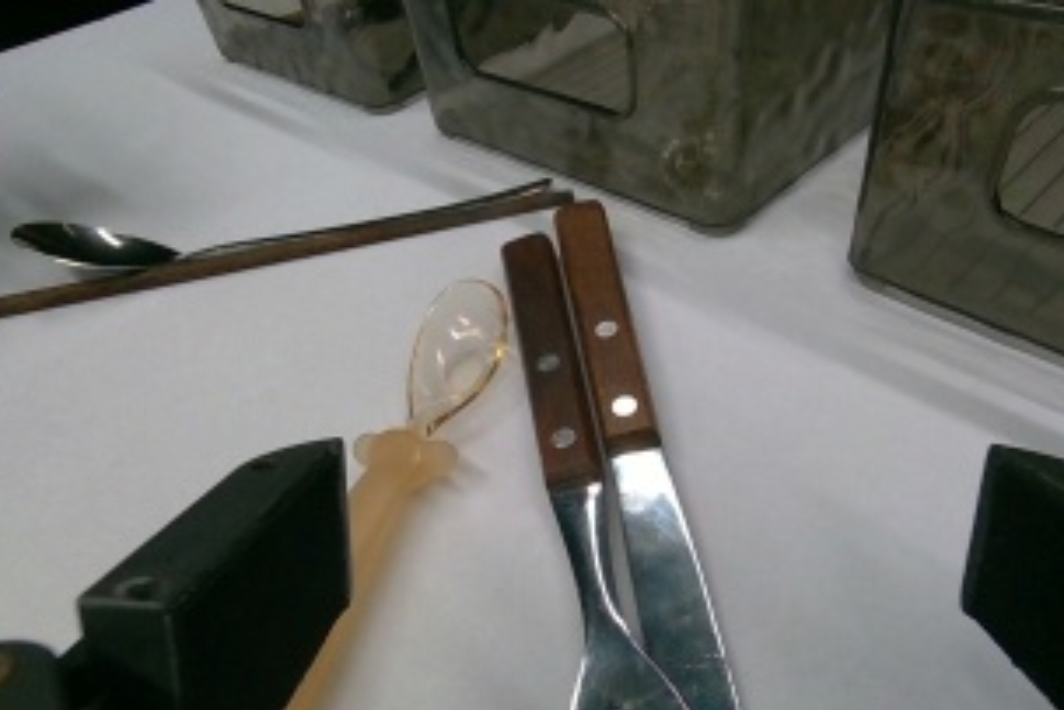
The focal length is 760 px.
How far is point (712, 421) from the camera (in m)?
0.186
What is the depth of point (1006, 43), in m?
0.154
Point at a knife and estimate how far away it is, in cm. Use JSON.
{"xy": [677, 617], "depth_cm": 14.9}
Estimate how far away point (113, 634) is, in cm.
6.1
